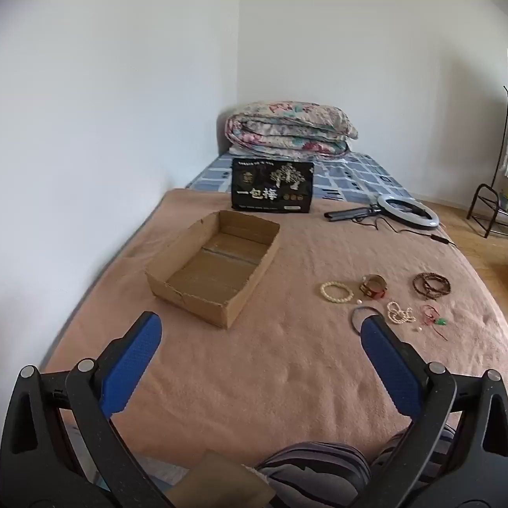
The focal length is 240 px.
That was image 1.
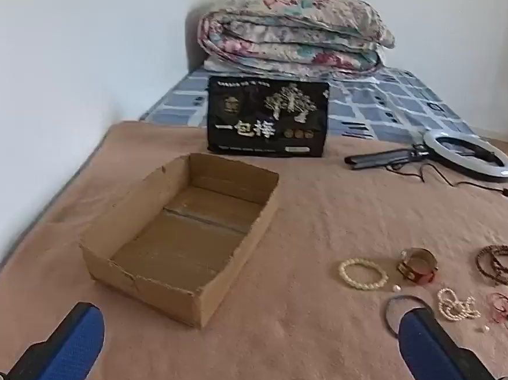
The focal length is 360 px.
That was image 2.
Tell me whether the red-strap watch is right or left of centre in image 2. right
